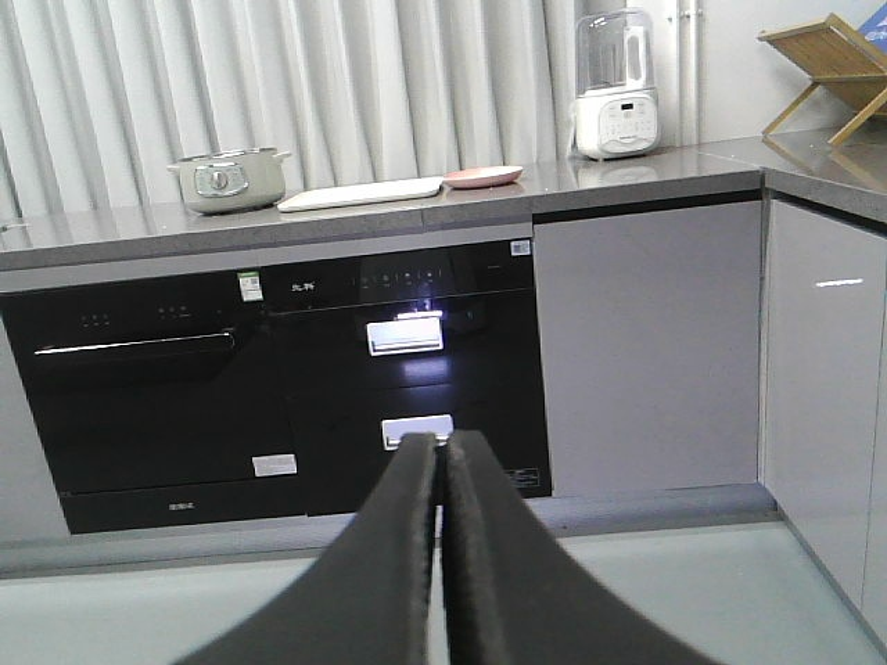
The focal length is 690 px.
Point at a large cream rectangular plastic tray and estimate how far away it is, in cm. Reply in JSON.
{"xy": [395, 190], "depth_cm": 166.8}
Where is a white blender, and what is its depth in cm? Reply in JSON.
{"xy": [617, 117], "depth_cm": 175.5}
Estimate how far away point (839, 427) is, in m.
1.190
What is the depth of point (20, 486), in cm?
166.7
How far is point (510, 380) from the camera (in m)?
1.546
